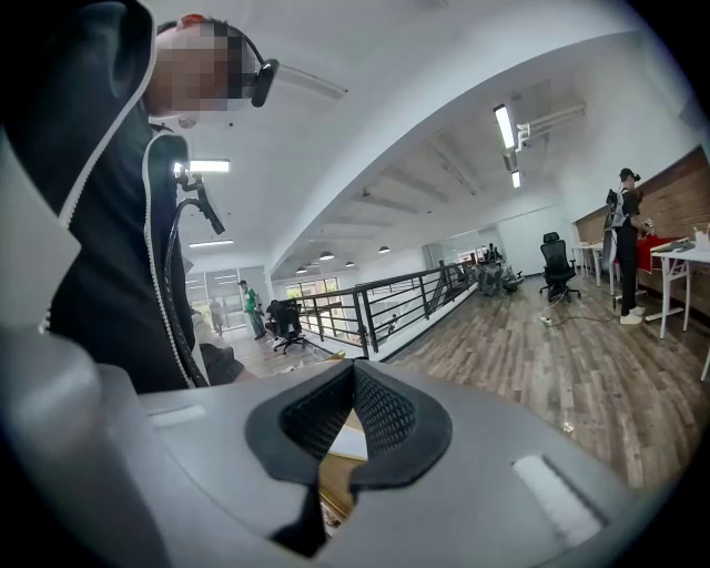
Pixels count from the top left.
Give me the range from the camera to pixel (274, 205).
4058 millimeters
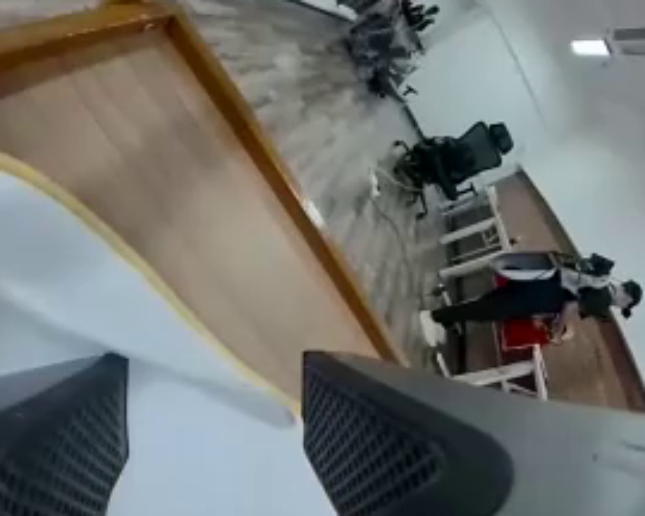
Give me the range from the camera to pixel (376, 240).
2525 millimeters
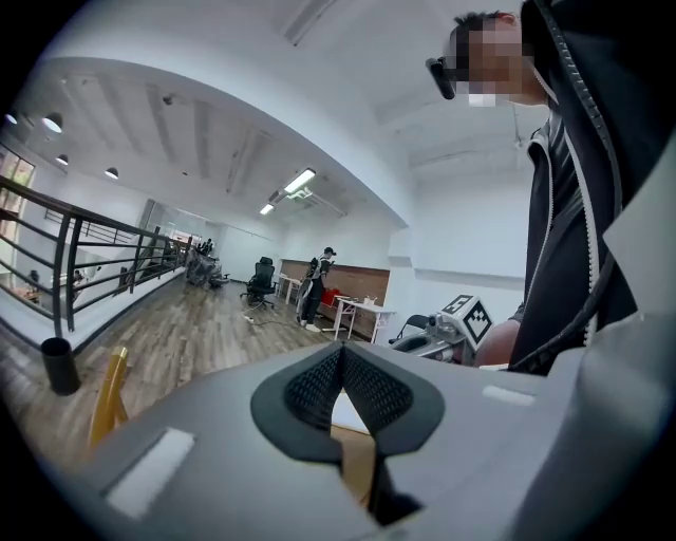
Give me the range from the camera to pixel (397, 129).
1834 millimeters
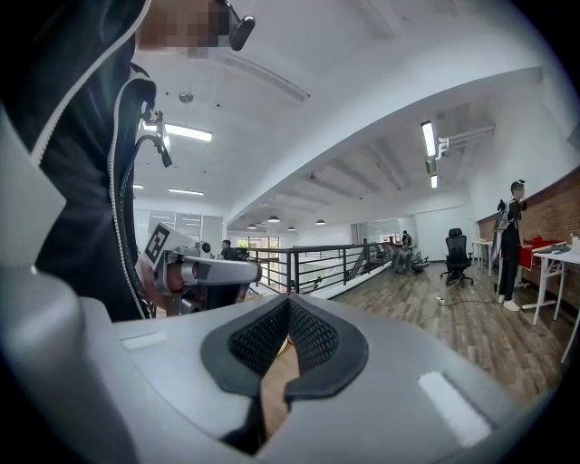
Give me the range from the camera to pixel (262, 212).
6724 millimeters
